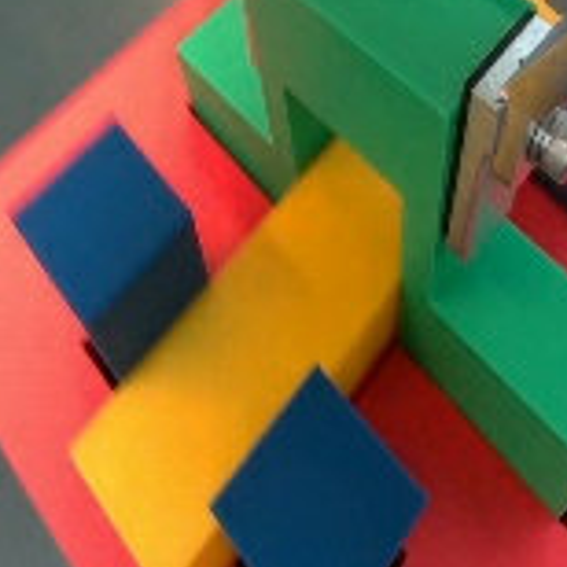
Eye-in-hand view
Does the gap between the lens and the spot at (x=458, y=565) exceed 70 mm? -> yes
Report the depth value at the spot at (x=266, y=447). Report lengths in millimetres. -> 111 mm from the camera.
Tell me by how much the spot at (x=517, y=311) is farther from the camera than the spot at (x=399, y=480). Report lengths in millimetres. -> That's about 38 mm.
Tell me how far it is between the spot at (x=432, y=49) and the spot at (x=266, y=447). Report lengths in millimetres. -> The distance is about 66 mm.
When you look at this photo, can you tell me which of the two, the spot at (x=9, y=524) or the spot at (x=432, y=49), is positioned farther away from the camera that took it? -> The spot at (x=9, y=524), by depth.
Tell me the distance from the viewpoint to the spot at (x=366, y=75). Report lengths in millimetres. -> 117 mm from the camera.
